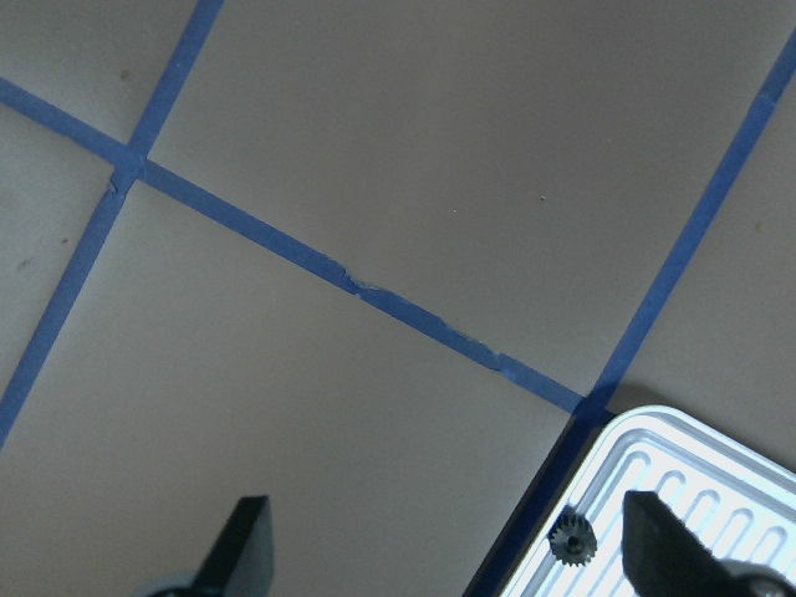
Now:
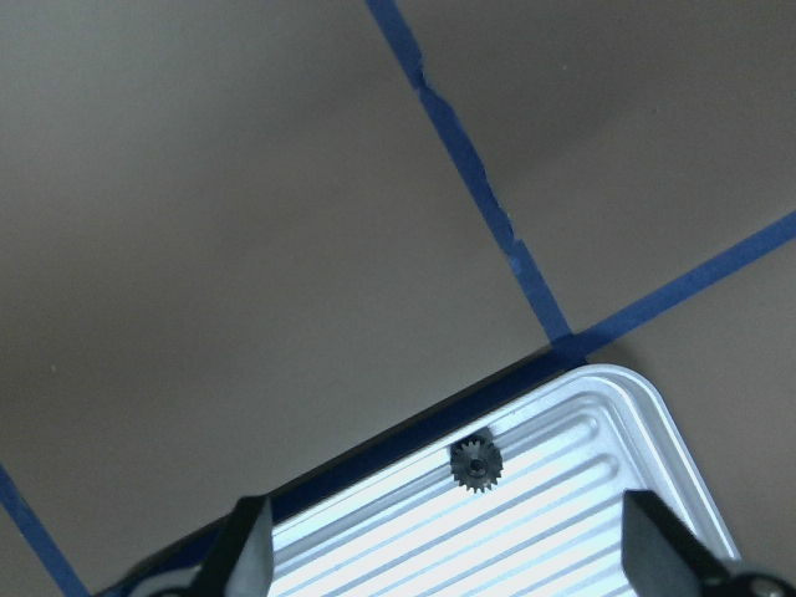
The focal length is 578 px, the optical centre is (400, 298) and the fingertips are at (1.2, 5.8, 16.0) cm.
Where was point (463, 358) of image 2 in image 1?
[514, 464]
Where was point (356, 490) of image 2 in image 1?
out of view
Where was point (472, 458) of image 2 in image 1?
[566, 538]
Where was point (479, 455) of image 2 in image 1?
[571, 535]
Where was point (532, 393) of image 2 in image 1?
[585, 460]
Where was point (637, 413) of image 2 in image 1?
[672, 426]
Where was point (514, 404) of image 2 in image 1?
[576, 476]
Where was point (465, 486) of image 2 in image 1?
[573, 564]
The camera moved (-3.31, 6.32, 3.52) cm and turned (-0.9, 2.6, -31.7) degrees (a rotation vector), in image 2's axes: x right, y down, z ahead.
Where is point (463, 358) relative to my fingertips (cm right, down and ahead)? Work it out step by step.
Same point in image 1: (514, 464)
Lens distortion: small
Without the rotation = (514, 464) rotated by (0.9, -2.6, 31.7) degrees = (387, 482)
Parallax in y = 482 - 358 = 124 px
Pixels from centre = 482 - 298 = 184 px
Depth = (focal length * move down - pixels from centre * move ahead) / parallax = (578 * 6.32 - 184 * 3.52) / 124 = (3652.96 - 647.68) / 124 = 3005.28 / 124 = 24.2 cm
Right of the camera = (x - centre x) * depth / focal length = (463 - 400) * 24.2 / 578 = 2.6 cm
Down from the camera = (y - centre y) * depth / focal length = (358 - 298) * 24.2 / 578 = 2.5 cm
Offset = (right, down, depth) - fingertips = (2.6, 2.5, 24.2) - (1.2, 5.8, 16.0) = (1.4, -3.3, 8.2) cm
Between the fingers? no
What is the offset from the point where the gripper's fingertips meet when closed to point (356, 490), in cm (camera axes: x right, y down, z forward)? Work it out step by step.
Same point in image 1: out of view, so can't triangulate
Estimated depth ≈ 24.3 cm
Right of the camera = (x - centre x) * depth / focal length = (356 - 400) * 24.3 / 578 = -1.8 cm
Down from the camera = (y - centre y) * depth / focal length = (490 - 298) * 24.3 / 578 = 8.1 cm
Offset = (right, down, depth) - fingertips = (-1.8, 8.1, 24.3) - (1.2, 5.8, 16.0) = (-3.0, 2.3, 8.3) cm
Between the fingers? no
